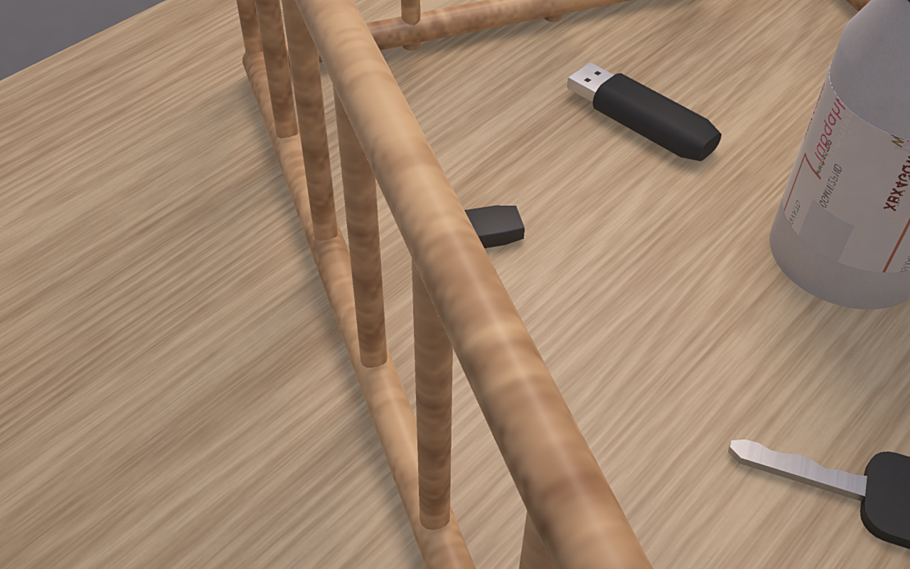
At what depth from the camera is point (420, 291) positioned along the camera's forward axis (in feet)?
0.489

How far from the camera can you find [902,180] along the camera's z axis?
0.229 m

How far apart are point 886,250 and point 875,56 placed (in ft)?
0.173

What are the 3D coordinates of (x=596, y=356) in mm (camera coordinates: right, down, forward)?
(37, 19, 251)

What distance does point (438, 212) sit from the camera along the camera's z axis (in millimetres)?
136

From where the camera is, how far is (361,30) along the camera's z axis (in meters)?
0.166

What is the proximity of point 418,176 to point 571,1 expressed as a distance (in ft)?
0.745

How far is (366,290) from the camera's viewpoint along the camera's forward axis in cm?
21.3

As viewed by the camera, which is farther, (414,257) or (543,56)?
(543,56)

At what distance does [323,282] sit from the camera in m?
0.257

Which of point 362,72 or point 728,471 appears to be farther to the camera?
point 728,471

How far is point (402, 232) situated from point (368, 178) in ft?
0.169

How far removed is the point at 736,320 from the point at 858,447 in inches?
1.77

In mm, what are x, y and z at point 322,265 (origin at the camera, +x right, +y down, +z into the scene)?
(-35, -5, 258)

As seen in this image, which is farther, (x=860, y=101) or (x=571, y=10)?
(x=571, y=10)

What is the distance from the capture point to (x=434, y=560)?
20.2 cm

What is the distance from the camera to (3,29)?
44.5 cm
